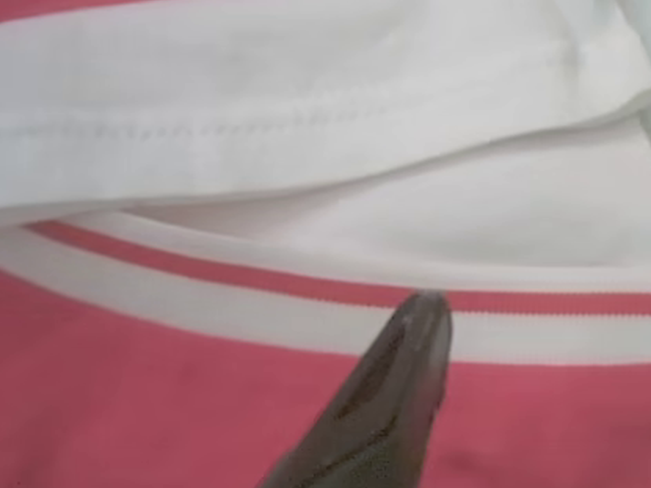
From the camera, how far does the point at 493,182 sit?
129 millimetres

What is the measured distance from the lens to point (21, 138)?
5.51 inches

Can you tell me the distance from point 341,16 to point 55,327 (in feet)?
0.231

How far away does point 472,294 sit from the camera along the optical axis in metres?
0.125

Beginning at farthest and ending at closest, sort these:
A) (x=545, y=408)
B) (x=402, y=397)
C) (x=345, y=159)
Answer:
1. (x=345, y=159)
2. (x=545, y=408)
3. (x=402, y=397)

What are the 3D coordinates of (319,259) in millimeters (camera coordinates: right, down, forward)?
(-1, 3, 134)

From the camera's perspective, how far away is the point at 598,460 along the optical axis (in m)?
0.111

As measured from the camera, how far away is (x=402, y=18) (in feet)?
0.474

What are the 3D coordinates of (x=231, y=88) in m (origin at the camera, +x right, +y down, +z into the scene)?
(-0.015, -0.026, 0.144)

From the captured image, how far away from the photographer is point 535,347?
4.66 inches

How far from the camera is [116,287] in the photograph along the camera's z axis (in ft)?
0.468

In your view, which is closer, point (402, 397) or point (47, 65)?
point (402, 397)

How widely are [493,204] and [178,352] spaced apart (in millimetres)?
57

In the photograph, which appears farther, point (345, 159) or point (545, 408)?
point (345, 159)

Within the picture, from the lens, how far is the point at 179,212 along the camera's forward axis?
14.4 centimetres

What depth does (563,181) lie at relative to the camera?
12.6 cm

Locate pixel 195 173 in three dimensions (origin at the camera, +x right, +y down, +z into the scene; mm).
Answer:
(-20, -11, 138)

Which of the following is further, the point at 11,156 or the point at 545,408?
the point at 11,156

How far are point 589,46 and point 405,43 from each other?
33 mm

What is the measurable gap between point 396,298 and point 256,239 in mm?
27

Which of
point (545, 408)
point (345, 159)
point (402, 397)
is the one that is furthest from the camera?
point (345, 159)

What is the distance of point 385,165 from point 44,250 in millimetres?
56

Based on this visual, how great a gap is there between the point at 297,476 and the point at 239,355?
59mm
